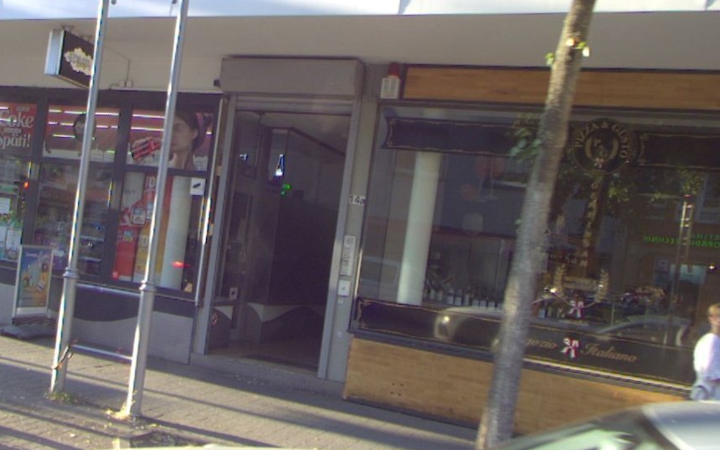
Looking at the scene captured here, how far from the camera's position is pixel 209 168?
9.94 metres

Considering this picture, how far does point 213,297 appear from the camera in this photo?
388 inches

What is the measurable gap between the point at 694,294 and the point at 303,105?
46.9 feet

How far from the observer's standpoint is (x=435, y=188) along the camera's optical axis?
933 centimetres

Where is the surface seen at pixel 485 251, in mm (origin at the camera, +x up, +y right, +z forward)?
(-400, 1895, 13439)

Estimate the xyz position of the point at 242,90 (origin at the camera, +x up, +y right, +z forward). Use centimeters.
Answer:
(153, -137, 963)

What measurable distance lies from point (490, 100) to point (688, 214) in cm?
1034

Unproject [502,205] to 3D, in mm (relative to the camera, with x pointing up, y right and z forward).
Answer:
(281, 2130, 13386)

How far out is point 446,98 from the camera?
920 cm

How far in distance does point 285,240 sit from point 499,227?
135 inches

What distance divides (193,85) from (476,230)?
17.6 feet

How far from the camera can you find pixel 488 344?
8862mm

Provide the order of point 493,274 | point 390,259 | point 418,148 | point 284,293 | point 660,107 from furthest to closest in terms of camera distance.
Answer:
point 493,274 → point 284,293 → point 390,259 → point 418,148 → point 660,107

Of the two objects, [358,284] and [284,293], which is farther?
[284,293]

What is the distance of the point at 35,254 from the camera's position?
1014 cm

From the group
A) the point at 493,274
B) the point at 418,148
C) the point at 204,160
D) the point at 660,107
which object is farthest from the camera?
the point at 493,274

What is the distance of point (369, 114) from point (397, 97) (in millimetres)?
413

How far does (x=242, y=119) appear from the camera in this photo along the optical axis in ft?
36.1

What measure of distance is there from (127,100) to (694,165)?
21.1ft

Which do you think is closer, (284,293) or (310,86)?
(310,86)

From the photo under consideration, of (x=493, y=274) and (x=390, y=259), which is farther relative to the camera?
(x=493, y=274)

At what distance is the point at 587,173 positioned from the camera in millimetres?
8715

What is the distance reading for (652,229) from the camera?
1834cm
